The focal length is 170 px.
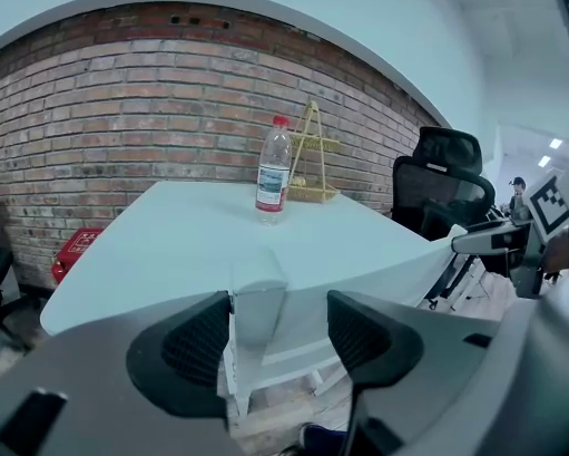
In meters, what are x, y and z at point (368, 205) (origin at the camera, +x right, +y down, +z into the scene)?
(0.543, -0.136, 1.029)

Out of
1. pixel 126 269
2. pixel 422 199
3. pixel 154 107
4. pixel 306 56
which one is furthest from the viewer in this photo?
pixel 422 199

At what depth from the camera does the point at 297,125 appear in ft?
2.095

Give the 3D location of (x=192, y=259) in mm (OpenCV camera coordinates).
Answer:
(-136, 49, 231)

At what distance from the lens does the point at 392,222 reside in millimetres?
525

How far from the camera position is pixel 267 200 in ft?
1.087

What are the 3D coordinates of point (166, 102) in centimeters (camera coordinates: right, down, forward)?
(-40.9, -42.7, 41.0)

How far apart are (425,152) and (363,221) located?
0.523 metres

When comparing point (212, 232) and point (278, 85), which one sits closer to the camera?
point (212, 232)

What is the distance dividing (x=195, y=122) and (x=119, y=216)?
0.417 metres

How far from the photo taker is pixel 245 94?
499 mm

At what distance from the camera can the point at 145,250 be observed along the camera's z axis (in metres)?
0.218

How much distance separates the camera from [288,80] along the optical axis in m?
0.524

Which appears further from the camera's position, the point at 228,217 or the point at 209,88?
the point at 209,88

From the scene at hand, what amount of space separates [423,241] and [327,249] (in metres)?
0.393

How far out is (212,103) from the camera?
0.473 meters

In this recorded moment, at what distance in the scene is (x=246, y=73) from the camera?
0.459m

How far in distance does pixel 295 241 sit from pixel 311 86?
0.699m

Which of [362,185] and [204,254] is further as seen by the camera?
[362,185]

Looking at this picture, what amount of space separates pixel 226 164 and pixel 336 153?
0.528m

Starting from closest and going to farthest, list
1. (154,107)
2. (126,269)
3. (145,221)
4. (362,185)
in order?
(126,269), (145,221), (154,107), (362,185)

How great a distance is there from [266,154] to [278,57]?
0.540 meters

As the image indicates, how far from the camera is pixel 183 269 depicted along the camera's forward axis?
209mm
